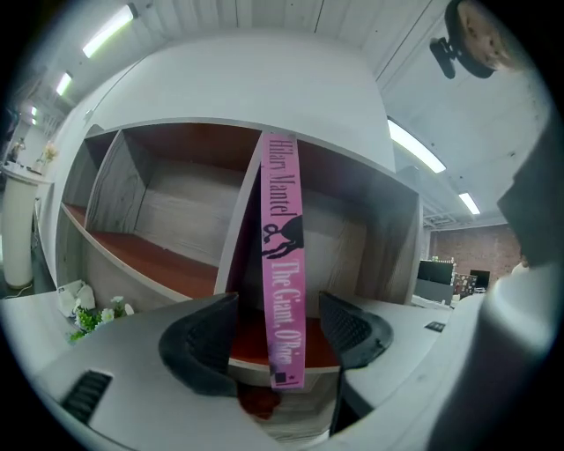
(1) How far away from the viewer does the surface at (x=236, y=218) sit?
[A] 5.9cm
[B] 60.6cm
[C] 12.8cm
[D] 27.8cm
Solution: [C]
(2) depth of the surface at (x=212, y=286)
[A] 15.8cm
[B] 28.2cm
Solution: [A]
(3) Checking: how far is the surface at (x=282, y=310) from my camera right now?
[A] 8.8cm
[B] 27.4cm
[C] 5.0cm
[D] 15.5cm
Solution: [A]
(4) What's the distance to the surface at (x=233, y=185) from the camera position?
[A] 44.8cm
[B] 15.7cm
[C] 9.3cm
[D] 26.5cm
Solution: [D]
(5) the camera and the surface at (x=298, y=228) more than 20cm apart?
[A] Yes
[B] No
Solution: [B]
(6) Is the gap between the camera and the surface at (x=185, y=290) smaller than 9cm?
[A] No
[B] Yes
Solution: [A]
